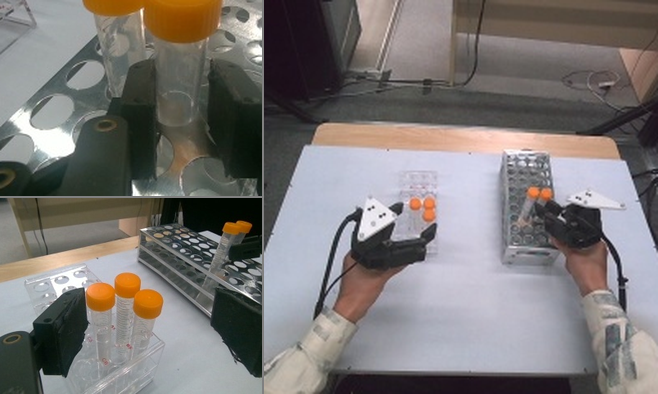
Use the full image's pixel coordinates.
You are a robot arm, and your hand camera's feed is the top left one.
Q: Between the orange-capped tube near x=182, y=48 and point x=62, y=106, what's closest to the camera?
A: The orange-capped tube near x=182, y=48 is closer to the camera.
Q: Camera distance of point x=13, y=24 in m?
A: It's about 0.300 m away.
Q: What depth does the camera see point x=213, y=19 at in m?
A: 0.062 m from the camera.
